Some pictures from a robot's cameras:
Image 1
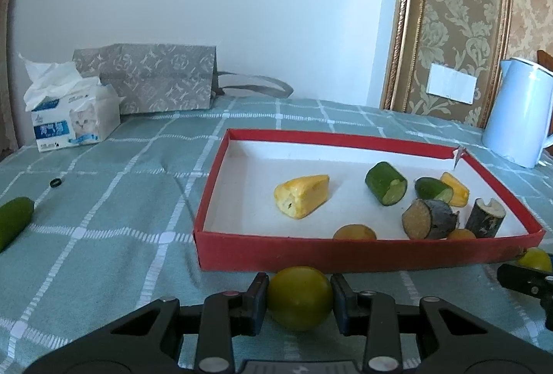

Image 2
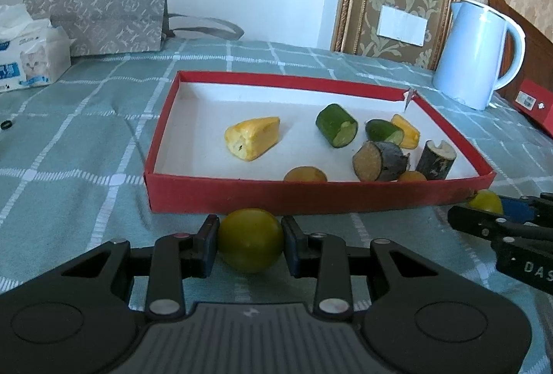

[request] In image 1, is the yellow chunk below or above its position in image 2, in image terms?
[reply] below
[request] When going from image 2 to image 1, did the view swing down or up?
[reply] up
